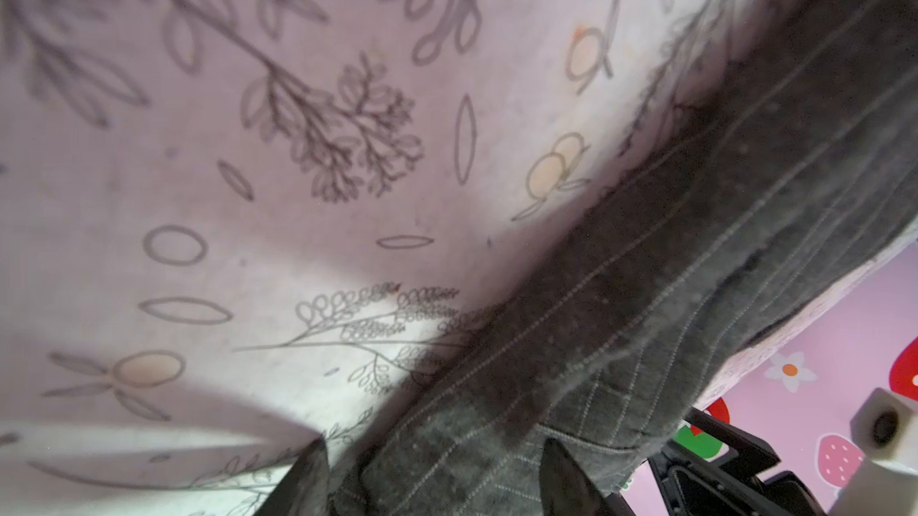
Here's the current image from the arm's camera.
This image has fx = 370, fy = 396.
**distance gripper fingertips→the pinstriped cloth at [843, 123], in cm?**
9.9 cm

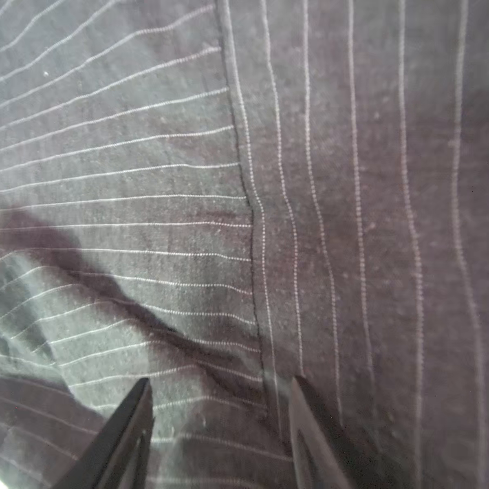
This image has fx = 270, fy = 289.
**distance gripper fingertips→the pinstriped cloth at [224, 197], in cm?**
6.7 cm

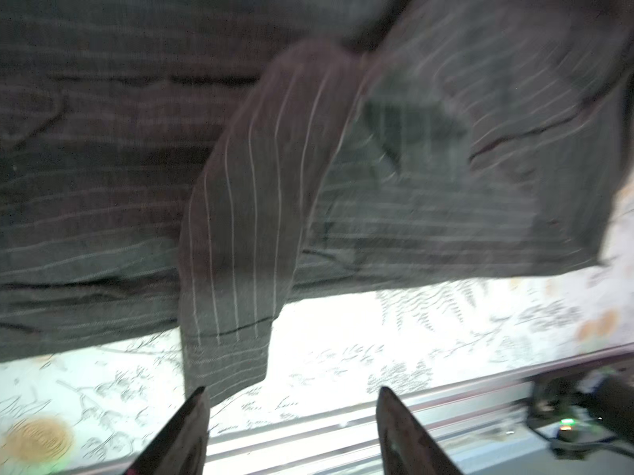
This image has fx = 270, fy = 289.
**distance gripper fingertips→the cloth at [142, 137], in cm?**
15.4 cm

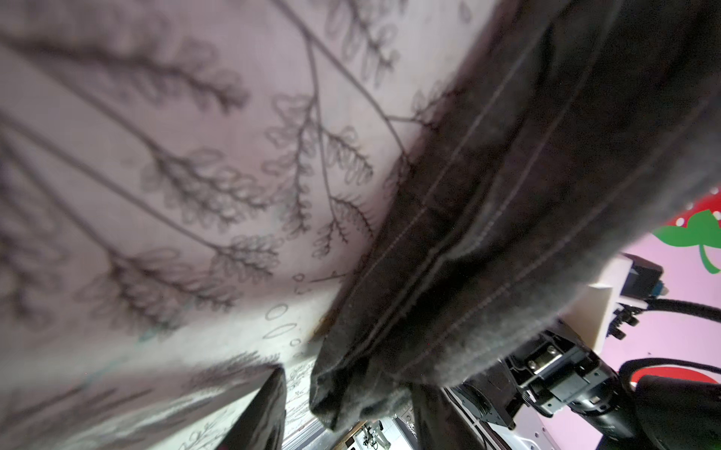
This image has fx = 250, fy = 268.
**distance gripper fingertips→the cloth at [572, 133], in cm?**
9.3 cm

